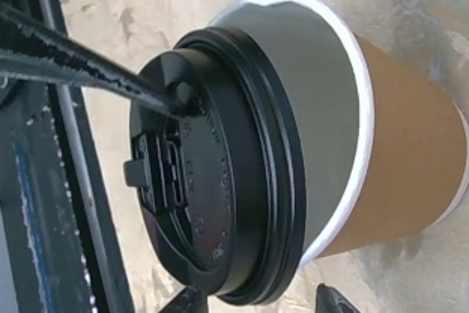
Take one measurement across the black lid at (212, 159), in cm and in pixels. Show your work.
Physical size ≈ 8.2 cm
Edge pixels: (200, 30), (227, 301)
Size in pixels = √((227 − 200)² + (301 − 30)²) = 272 px
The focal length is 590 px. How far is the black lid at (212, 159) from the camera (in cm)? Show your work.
Distance from the camera = focal length × physical size ÷ size in pixels = 590 × 8.2 ÷ 272 = 17.8 cm
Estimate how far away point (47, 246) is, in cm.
46.6
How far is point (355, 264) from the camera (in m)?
0.266
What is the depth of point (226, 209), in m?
0.164
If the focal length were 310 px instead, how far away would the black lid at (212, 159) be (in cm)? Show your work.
Distance from the camera = focal length × physical size ÷ size in pixels = 310 × 8.2 ÷ 272 = 9.3 cm
